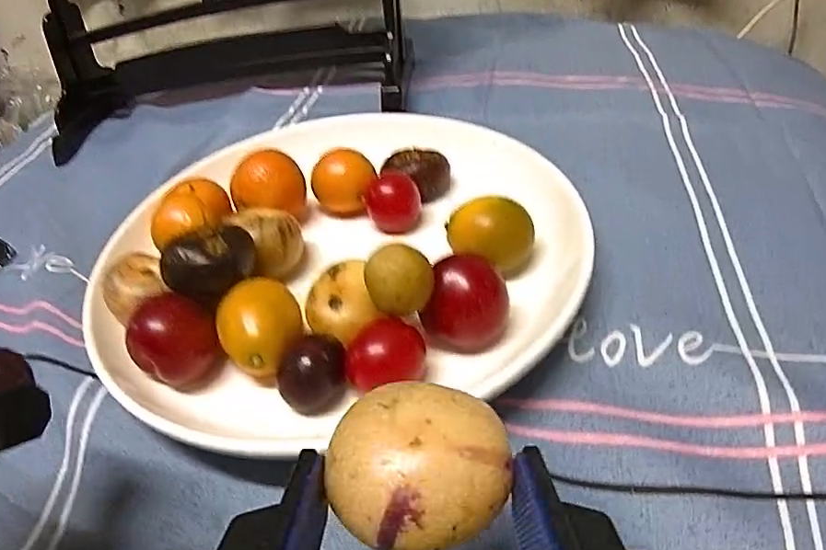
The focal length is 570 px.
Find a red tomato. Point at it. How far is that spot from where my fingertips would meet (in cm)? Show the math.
Where the fingertips would meet: at (428, 476), depth ≈ 12.9 cm
Red tomato: at (464, 312), depth ≈ 22.2 cm
Ahead = object depth − fingertip depth = 22.2 − 12.9 = 9.3 cm
Right of the fingertips ≈ 1.5 cm
Down from the fingertips ≈ -4.0 cm
Straight-line distance = √(ahead² + right² + down²) = √(9.3² + 1.5² + (-4.0)²) = 10.2 cm
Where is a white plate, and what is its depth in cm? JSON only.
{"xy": [238, 416], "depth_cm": 22.6}
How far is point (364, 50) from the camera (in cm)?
45.5
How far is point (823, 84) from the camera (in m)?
0.443
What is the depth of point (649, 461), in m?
0.196
